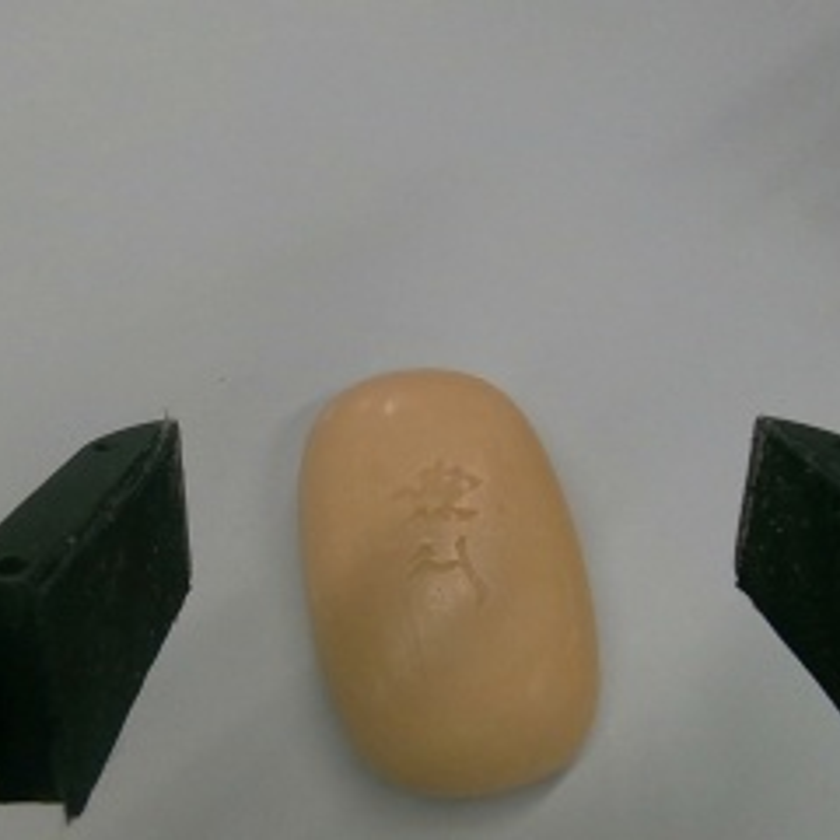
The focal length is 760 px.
> Need to know how long the peach oval soap bar is before moving on. (Unit: centimeters)
8.8 centimetres
> Could a parallel gripper set to 14 centimetres close around the peach oval soap bar?
yes
